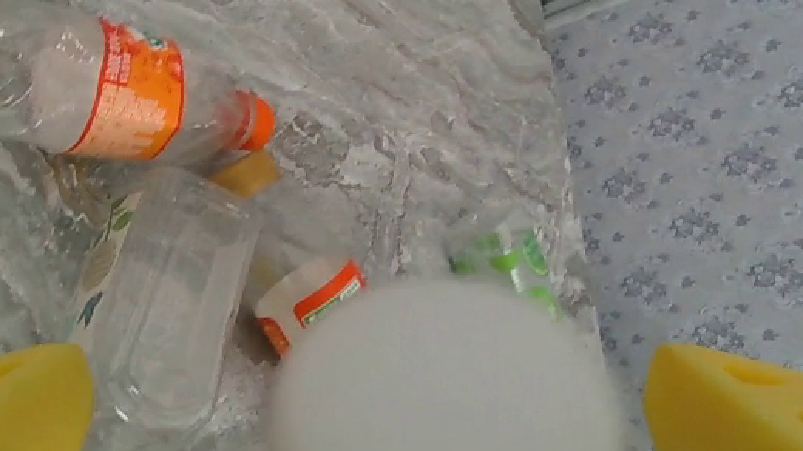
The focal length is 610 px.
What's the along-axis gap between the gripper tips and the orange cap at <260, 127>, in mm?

Approximately 225 mm.

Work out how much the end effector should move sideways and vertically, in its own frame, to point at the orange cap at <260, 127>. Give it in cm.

Move the gripper 5.6 cm left and 5.6 cm down.

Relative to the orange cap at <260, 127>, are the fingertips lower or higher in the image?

The fingertips are lower in the image.

